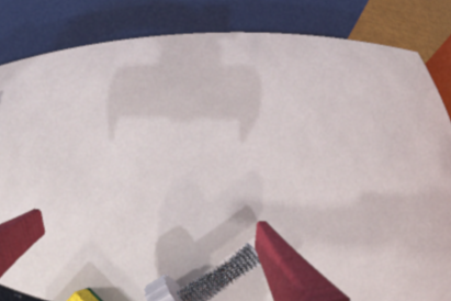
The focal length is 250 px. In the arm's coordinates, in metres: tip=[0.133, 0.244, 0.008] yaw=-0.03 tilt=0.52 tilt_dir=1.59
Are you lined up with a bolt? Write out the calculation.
Bolt: at (198, 289)
Where the gripper would land: (166, 237)
Gap right in the picture ≈ 0.026 m
Gap up in the picture ≈ -0.036 m
Picture right, in the arm's axes = (cos(yaw), sin(yaw)) = (cos(-0.03), sin(-0.03)) = (1.000, -0.030)
Picture up, in the arm's axes = (-sin(yaw), cos(yaw)) = (0.030, 1.000)
Move = gap right · picture right + gap up · picture up = 0.026 · (1.000, -0.030) + (-0.036) · (0.030, 1.000) = (0.025, -0.037) m
Goal = tip + move = (0.133, 0.244) + (0.025, -0.037) = (0.158, 0.207) m
Distance to move = √(0.025² + (-0.037)²) = 0.045 m
Lined up (within 0.02 m)? 0.045 ≥ 0.02, so no
